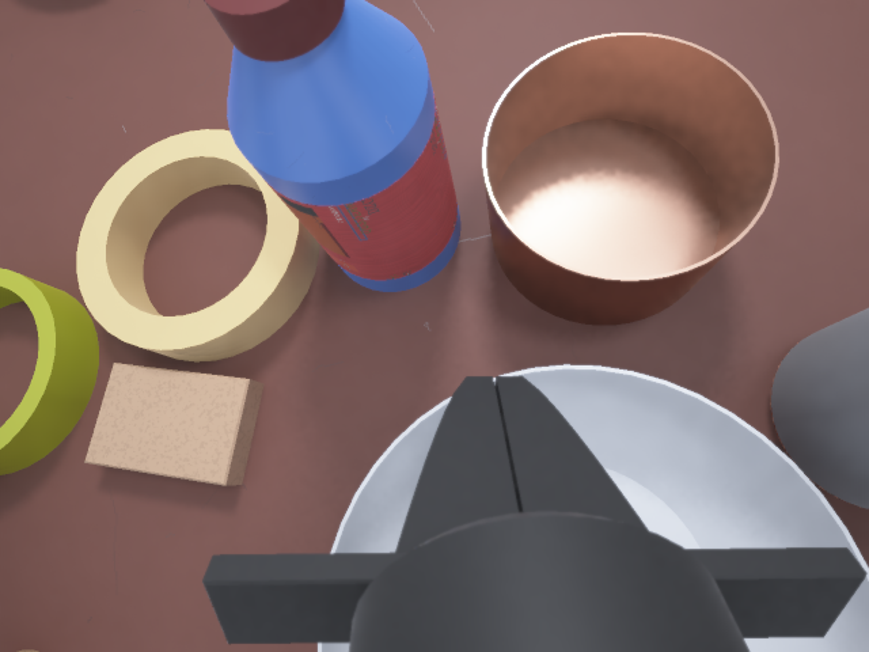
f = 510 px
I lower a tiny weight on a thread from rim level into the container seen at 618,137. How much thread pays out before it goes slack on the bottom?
roughly 46 millimetres
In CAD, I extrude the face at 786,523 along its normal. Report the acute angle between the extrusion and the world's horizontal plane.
roughly 33°
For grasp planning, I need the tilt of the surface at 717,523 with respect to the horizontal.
roughly 33°
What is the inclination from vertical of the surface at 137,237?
roughly 0°
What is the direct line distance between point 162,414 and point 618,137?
roughly 226 millimetres
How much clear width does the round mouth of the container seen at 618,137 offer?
roughly 92 millimetres
